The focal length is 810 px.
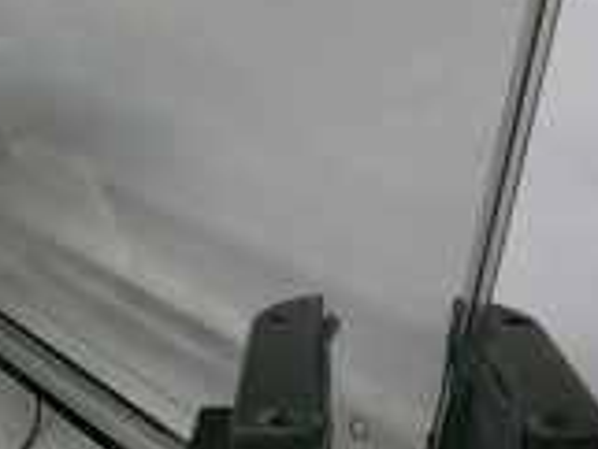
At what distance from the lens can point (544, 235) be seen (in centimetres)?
17.5

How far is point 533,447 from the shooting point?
67 mm

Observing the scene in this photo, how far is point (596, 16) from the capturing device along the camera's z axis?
0.680 ft

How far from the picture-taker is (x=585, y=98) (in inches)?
7.61

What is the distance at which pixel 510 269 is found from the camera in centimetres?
17.4

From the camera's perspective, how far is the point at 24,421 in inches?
8.07

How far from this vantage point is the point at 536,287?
0.551ft

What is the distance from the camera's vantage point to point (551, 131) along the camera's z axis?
19.1cm

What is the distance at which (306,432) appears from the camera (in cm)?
7.2
